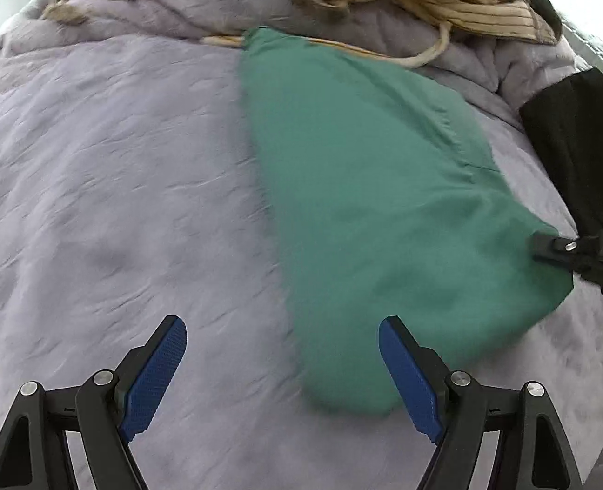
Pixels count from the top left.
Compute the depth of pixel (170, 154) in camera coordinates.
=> Around 22.7 centimeters.
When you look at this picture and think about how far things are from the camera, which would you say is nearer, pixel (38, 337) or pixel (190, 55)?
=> Pixel (38, 337).
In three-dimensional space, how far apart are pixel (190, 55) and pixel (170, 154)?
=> Around 18.8 centimeters.
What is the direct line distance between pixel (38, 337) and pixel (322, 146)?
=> Around 25.3 centimeters.
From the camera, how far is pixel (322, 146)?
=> Around 20.8 centimeters.
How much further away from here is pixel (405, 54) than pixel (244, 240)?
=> Around 16.1 centimeters.
